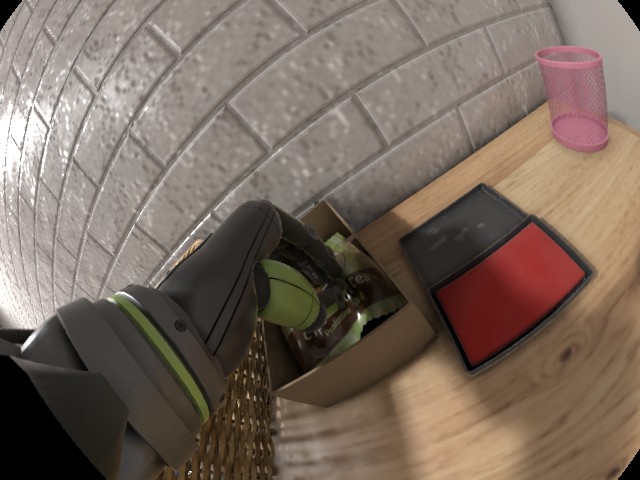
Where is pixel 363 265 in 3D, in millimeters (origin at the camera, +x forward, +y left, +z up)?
(194, -37, -22)

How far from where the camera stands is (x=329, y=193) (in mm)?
259

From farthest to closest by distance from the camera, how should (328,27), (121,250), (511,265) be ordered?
1. (121,250)
2. (328,27)
3. (511,265)

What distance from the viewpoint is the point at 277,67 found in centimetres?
17.3

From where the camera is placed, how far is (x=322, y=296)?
14.5 centimetres

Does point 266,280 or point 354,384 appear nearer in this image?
point 266,280

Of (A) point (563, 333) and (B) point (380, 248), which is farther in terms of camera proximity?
(B) point (380, 248)

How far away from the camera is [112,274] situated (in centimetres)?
29.4

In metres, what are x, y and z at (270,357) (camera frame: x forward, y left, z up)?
(0.149, 0.036, -0.085)

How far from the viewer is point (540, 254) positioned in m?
0.107

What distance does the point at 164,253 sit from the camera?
281 millimetres

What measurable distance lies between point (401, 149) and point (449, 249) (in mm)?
124

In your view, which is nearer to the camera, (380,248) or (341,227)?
(380,248)

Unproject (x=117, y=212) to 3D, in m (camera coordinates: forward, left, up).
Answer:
(0.233, 0.283, 0.038)

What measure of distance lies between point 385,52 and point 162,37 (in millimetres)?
230

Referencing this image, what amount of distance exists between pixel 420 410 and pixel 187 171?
30.6 cm

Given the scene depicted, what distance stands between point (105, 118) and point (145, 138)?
0.236ft

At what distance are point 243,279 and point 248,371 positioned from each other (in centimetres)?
14.3

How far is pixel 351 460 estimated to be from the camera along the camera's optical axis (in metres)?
0.109

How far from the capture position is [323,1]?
13.3cm

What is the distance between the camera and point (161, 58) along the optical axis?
14.2 cm

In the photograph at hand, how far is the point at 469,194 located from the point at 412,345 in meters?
0.156

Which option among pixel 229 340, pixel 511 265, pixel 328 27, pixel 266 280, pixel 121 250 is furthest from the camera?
pixel 121 250
